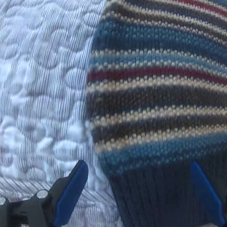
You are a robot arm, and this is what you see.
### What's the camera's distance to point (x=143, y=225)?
124 millimetres.

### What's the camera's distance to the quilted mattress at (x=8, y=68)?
130 millimetres.

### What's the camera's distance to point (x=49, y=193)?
72 millimetres.

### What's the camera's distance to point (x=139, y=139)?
131 millimetres.

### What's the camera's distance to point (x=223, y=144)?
130 millimetres.

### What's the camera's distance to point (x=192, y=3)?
144 millimetres.

